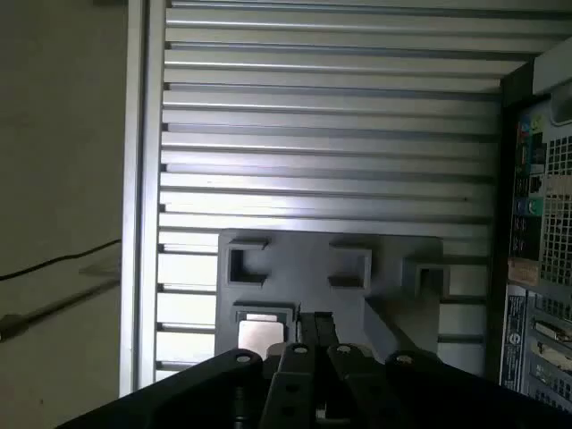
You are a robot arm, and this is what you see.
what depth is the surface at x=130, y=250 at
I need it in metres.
Looks like 0.349 metres.
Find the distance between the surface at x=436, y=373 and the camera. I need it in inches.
That's 4.0 inches.
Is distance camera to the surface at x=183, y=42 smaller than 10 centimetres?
No
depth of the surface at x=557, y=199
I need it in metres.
Close to 0.270 metres.
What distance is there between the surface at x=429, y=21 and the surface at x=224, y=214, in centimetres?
Looks like 27.3 centimetres.
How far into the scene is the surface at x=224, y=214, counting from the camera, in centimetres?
Close to 34.8 centimetres.
